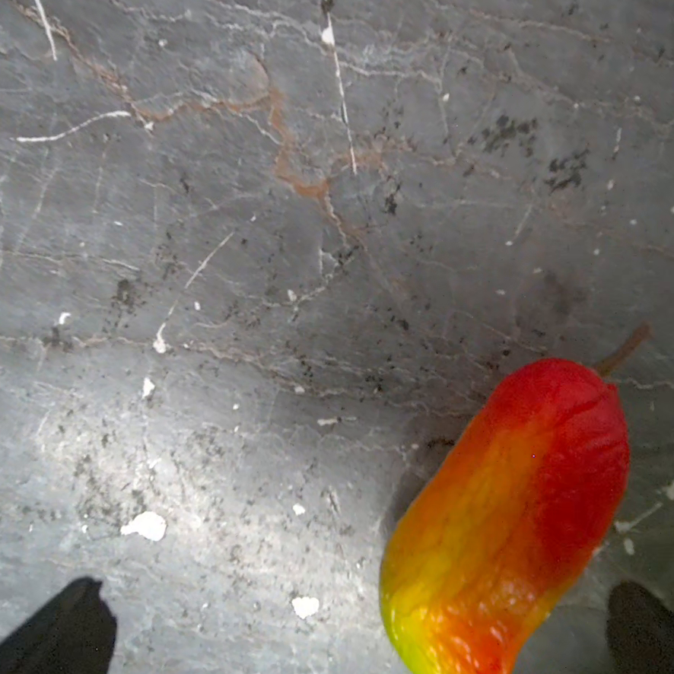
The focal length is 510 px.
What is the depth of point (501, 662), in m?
0.120
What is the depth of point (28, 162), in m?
0.144
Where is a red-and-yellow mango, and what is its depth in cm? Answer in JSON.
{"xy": [509, 535], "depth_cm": 12.0}
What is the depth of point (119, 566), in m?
0.151
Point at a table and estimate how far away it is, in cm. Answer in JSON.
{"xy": [214, 172], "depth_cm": 14.3}
